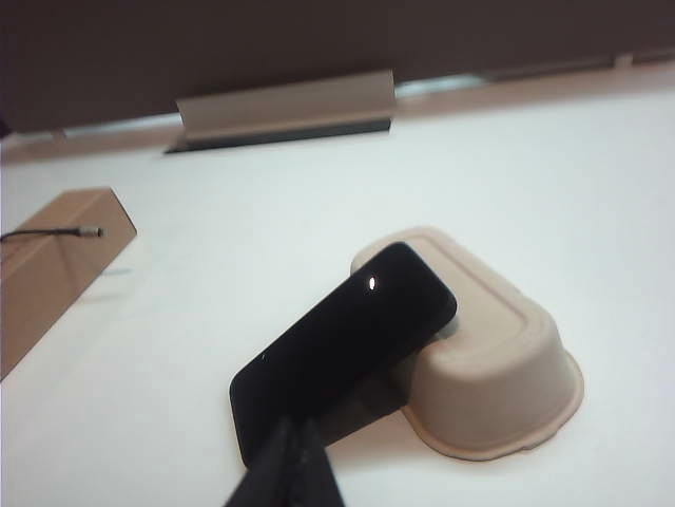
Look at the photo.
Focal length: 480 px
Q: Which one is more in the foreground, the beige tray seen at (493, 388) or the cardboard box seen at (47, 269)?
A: The beige tray is the nearer one.
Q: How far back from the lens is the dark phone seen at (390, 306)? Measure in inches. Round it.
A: Estimated at 12 in.
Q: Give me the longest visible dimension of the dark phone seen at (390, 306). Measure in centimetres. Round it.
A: I'd put the dark phone seen at (390, 306) at 16 cm.
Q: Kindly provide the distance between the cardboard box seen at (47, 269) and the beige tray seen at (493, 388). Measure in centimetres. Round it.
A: It comes to 42 cm.
